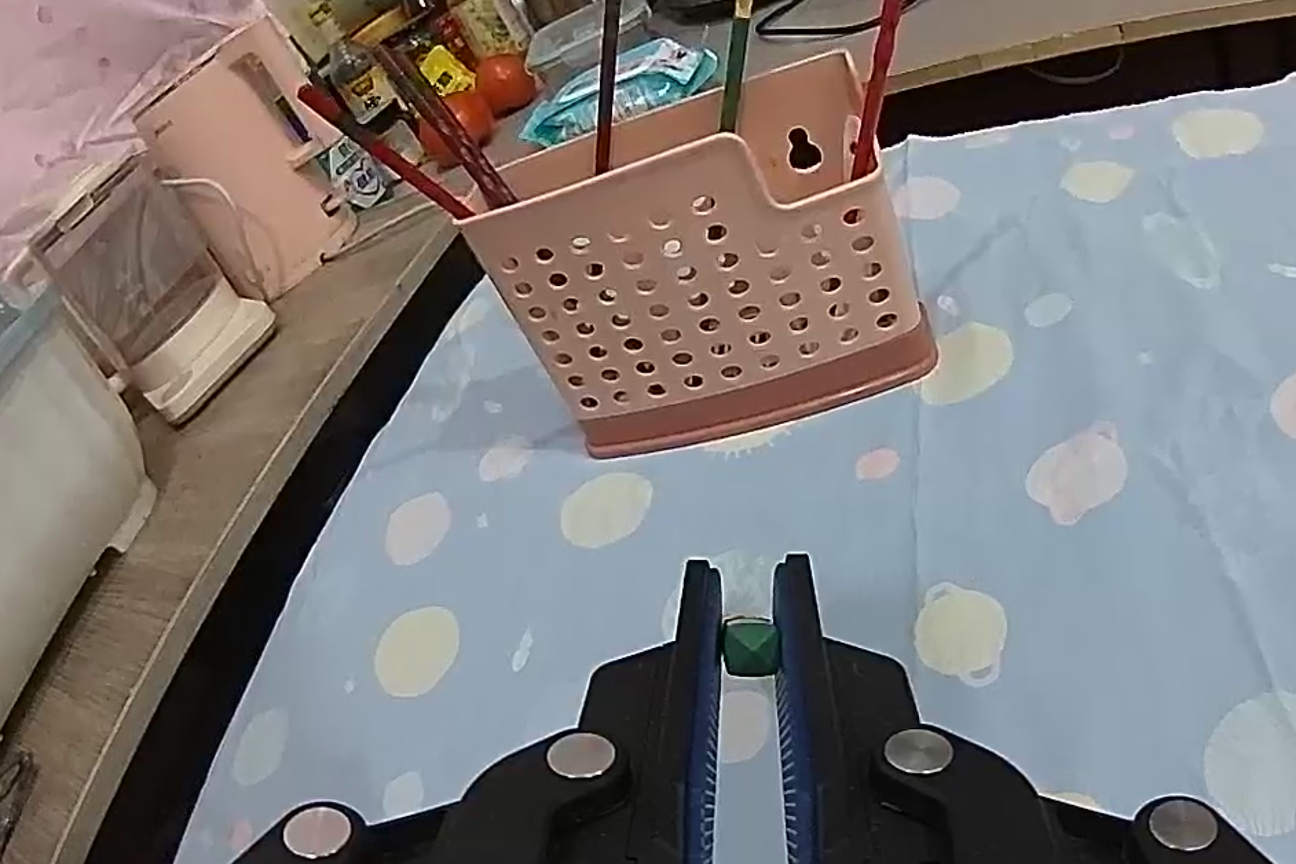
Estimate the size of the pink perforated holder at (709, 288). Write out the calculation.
Physical size ~ 17.8 cm
Edges: (522, 329), (891, 210)
Size in pixels = sqrt((891 - 522)**2 + (329 - 210)**2) = 388 px
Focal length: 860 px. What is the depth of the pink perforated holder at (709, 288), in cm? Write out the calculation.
Depth = focal length * physical size / size in pixels = 860 * 17.8 / 388 = 39.5 cm
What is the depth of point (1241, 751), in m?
0.212
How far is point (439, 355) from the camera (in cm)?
58.5
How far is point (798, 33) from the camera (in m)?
0.772
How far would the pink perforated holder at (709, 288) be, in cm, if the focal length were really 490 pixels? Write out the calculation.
Depth = focal length * physical size / size in pixels = 490 * 17.8 / 388 = 22.5 cm
